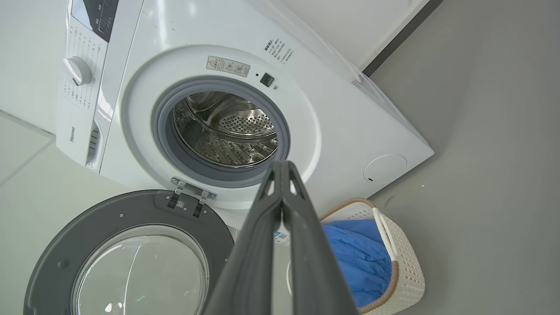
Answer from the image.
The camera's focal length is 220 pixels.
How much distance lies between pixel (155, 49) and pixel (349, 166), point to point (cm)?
51.0cm
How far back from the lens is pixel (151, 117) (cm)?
51.2cm
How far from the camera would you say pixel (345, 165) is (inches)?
22.7in
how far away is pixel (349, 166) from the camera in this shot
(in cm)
57.8cm
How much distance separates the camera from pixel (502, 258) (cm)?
37.9cm
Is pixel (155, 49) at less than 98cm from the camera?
Yes
